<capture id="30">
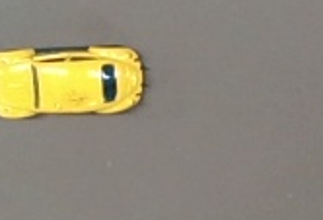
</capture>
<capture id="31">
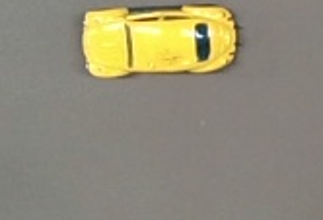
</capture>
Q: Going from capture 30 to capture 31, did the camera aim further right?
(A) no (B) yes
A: A
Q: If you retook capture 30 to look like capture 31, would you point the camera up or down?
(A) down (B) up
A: A
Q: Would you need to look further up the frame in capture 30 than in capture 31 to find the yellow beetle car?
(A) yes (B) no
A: B
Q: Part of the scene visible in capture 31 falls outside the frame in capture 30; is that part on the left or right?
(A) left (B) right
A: A
